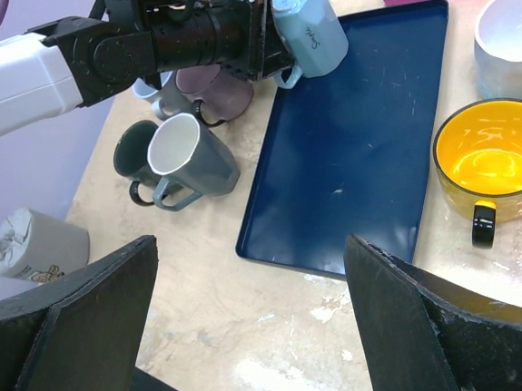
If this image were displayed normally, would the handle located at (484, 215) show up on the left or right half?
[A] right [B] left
A
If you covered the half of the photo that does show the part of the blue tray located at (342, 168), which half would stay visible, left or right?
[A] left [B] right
A
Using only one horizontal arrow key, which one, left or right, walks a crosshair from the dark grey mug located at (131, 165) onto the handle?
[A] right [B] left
A
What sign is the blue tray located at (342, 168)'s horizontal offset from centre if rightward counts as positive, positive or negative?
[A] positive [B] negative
A
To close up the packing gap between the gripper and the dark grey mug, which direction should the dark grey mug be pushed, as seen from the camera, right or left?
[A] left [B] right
B
